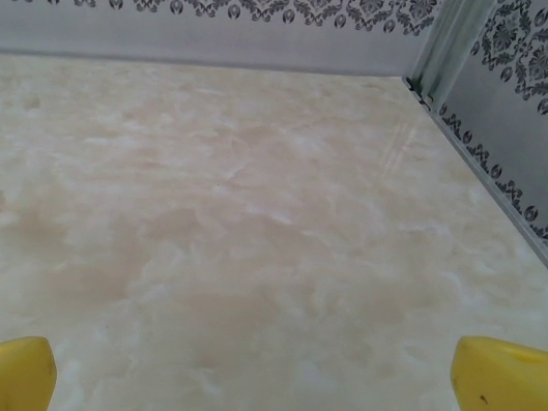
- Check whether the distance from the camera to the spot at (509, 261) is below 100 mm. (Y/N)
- N
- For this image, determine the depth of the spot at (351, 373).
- 21 cm
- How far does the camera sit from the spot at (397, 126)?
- 39 cm
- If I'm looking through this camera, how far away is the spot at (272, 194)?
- 29 cm
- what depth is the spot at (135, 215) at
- 25 cm
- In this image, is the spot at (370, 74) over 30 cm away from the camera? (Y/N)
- Y
